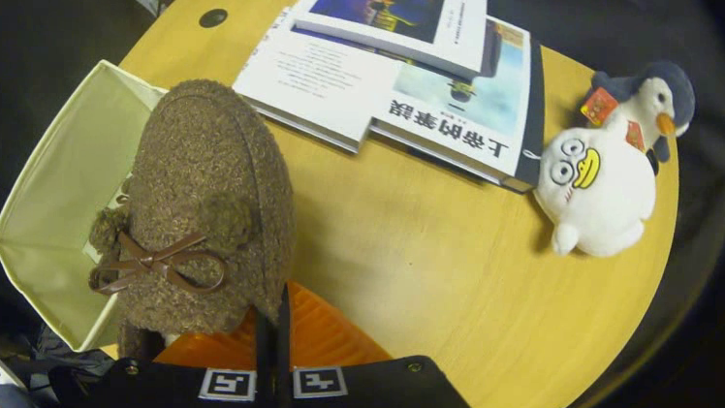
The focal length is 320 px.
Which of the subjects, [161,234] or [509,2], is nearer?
[161,234]

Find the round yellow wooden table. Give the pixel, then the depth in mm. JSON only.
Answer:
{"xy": [421, 254], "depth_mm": 362}

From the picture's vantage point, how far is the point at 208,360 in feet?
0.26

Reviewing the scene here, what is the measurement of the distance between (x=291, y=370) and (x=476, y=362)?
34.7cm

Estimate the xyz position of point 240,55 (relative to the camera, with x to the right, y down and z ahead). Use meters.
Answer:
(-0.184, -0.271, 0.426)

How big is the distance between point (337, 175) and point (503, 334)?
12.47 inches

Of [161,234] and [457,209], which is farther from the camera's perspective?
[457,209]

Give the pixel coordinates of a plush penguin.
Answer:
(658, 99)

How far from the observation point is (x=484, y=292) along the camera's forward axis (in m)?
0.35

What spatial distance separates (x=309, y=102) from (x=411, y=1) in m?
0.21

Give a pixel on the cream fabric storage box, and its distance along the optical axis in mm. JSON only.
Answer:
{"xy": [62, 215], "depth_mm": 264}

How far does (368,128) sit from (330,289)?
0.679 ft

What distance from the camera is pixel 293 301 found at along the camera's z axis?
12.2 cm

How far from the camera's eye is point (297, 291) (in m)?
0.13

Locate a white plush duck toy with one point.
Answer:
[595,186]

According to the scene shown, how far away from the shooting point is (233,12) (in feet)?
1.50

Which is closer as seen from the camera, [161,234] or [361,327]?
[161,234]

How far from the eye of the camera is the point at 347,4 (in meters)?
0.33

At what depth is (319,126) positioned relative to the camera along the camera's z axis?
0.32 metres

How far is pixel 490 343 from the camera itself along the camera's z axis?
33.6 cm

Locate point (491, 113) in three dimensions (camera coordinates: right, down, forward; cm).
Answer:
(15.0, -10.6, 32.4)
